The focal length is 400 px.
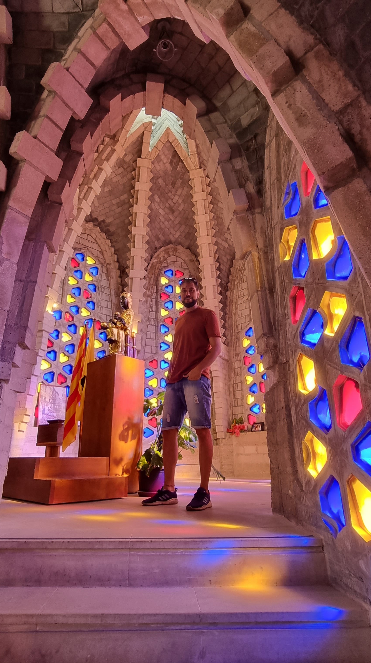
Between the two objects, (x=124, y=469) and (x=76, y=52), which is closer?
(x=76, y=52)

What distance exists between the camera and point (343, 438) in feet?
7.00

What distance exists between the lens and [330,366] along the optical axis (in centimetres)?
230

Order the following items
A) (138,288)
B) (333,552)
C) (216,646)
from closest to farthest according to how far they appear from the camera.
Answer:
(216,646), (333,552), (138,288)

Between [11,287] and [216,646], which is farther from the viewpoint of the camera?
[11,287]

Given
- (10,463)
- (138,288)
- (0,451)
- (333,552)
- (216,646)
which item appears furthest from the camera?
(138,288)

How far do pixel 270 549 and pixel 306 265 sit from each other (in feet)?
5.65

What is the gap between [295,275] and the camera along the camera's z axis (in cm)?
284

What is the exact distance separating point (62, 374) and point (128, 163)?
729cm

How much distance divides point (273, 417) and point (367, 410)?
1.34 meters

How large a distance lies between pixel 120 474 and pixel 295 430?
9.11 ft

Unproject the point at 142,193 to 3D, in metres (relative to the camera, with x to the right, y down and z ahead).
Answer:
(-1.40, -4.46, 12.91)

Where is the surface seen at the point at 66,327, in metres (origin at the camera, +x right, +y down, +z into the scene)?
(-3.80, -0.13, 12.75)

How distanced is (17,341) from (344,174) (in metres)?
2.72

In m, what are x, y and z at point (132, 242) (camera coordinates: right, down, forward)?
(-1.66, -2.80, 12.54)

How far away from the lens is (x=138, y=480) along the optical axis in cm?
508

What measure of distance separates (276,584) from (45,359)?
10647 mm

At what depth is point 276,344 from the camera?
3220mm

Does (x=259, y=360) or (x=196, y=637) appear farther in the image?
(x=259, y=360)

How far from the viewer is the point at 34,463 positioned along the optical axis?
4.30m

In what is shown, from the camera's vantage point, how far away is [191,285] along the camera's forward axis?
12.2 feet

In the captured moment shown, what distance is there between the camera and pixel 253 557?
7.26 ft

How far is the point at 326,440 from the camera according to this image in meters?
2.35
